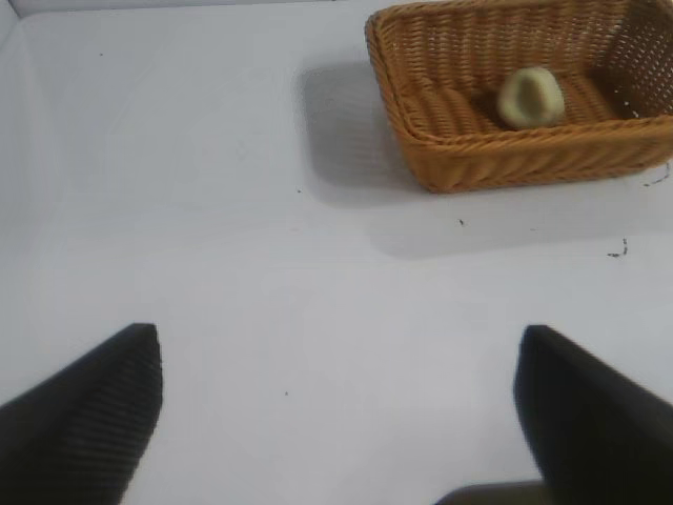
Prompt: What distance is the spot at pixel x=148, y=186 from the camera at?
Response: Relative to the camera, the spot at pixel x=148, y=186 sits at a depth of 0.446 m.

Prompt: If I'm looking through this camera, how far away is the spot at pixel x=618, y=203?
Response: The spot at pixel x=618, y=203 sits 0.434 m from the camera.

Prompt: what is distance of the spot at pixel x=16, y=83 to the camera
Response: Measured from the camera, the spot at pixel x=16, y=83 is 0.528 m away.

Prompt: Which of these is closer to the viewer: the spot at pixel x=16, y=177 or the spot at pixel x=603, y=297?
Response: Of the two, the spot at pixel x=16, y=177 and the spot at pixel x=603, y=297, the one nearest the camera is the spot at pixel x=603, y=297.

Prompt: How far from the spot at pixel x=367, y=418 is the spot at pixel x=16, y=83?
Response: A straight line from the spot at pixel x=16, y=83 to the spot at pixel x=367, y=418 would be 0.463 m long.

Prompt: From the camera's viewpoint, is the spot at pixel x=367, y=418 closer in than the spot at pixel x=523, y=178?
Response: yes

